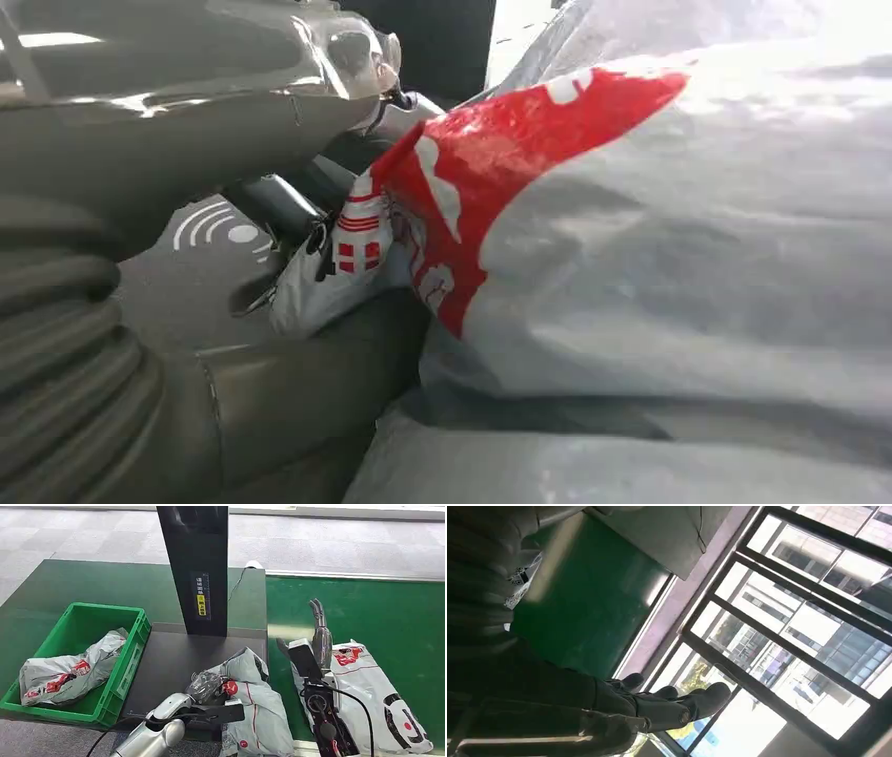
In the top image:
| the spot at (134, 315) camera range | 16.9 cm |
| the spot at (239, 222) camera range | 22.5 cm |
| the spot at (128, 283) camera range | 18.3 cm |
